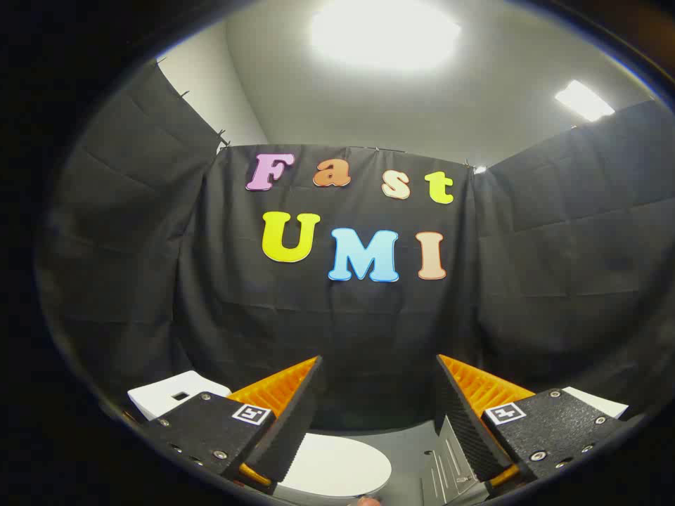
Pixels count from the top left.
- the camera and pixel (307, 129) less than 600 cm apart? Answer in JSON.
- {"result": true}
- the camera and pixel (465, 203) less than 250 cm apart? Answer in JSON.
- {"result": true}
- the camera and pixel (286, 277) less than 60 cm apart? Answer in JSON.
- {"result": false}
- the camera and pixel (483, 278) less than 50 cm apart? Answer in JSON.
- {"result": false}
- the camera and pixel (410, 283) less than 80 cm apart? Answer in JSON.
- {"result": false}
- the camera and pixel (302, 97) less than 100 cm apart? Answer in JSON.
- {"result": false}
